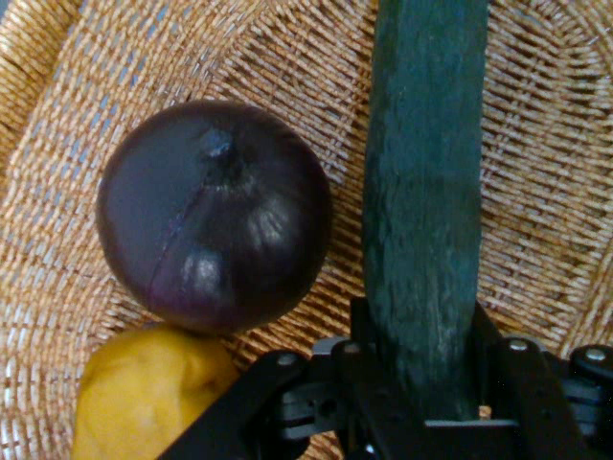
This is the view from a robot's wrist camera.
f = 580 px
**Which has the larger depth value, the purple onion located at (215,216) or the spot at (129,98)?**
spot at (129,98)

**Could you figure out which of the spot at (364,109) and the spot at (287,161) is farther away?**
spot at (364,109)

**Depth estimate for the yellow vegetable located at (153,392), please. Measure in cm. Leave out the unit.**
19.5

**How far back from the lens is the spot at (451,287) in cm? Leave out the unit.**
15.1

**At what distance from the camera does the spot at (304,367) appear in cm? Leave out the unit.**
13.5

